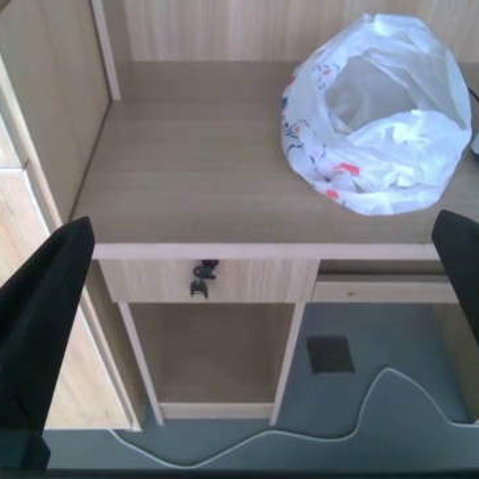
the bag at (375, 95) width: 25.2 centimetres
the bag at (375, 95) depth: 70.0 centimetres
